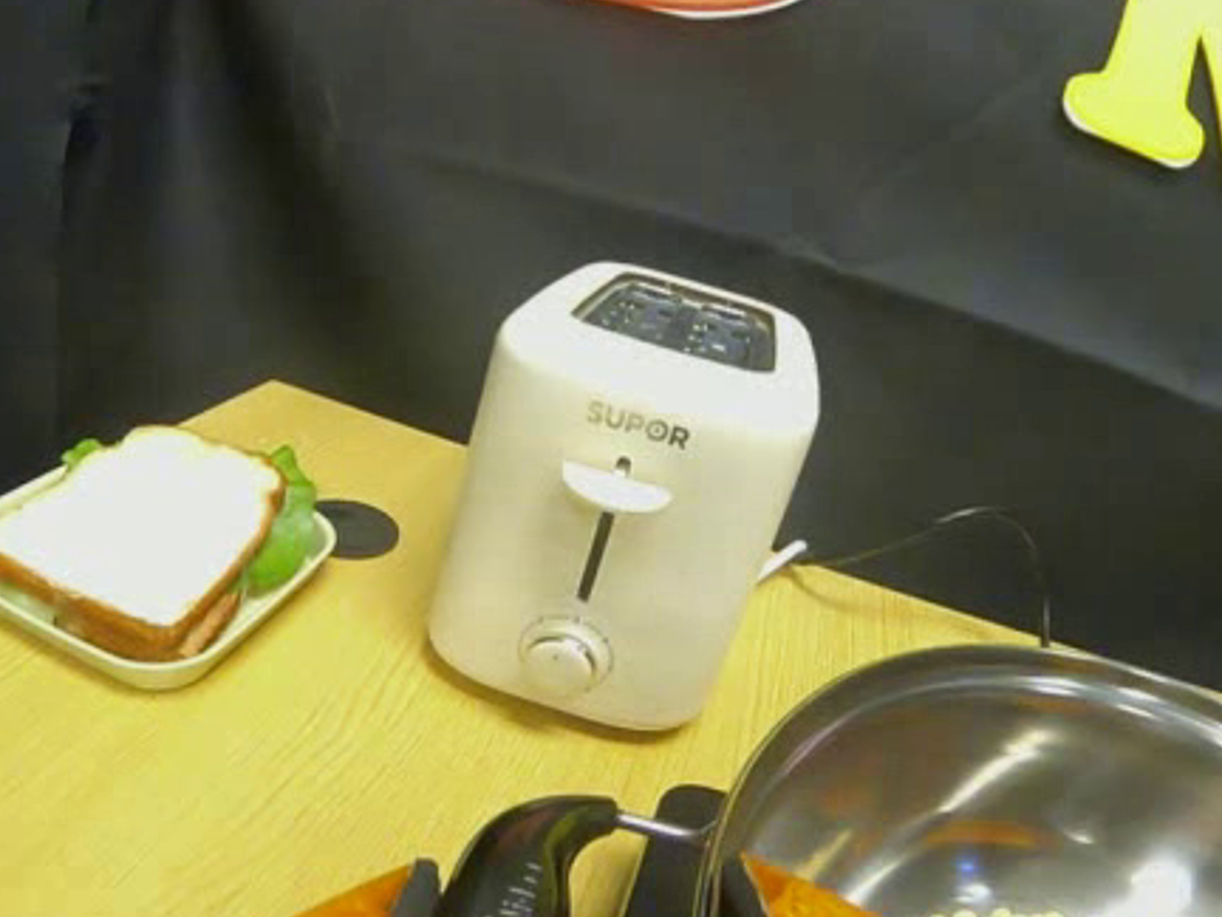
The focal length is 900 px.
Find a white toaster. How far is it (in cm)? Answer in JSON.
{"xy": [643, 420], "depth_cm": 29.3}
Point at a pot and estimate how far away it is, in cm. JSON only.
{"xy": [1008, 774], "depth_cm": 23.1}
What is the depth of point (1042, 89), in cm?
49.3
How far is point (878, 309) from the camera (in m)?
0.560
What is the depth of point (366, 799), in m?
0.278
